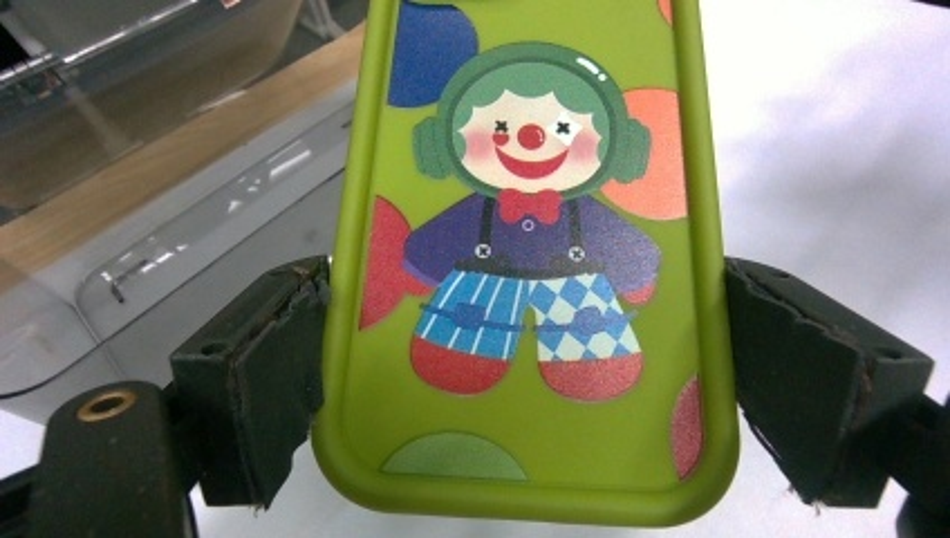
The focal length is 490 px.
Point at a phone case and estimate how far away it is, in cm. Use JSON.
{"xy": [529, 359], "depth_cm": 8.2}
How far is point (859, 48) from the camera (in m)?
0.33
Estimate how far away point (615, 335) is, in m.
0.08
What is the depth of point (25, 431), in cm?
21.9
